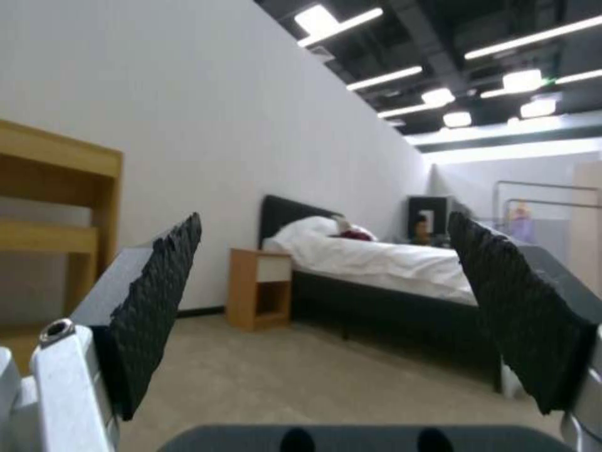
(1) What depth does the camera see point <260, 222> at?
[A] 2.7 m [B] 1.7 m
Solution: [A]
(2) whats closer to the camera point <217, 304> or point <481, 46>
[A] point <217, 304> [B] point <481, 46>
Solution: [A]
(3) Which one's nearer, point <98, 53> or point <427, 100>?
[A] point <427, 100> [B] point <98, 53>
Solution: [B]
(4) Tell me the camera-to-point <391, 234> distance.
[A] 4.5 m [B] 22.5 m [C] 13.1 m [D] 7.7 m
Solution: [A]
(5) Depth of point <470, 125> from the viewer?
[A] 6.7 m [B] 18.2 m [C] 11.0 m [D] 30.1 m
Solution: [A]
